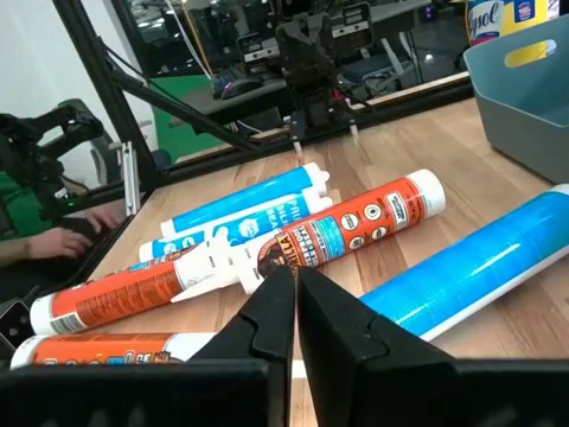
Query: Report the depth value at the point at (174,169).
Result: 858 mm
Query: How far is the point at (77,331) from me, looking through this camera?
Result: 410 mm
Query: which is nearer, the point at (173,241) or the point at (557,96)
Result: the point at (173,241)
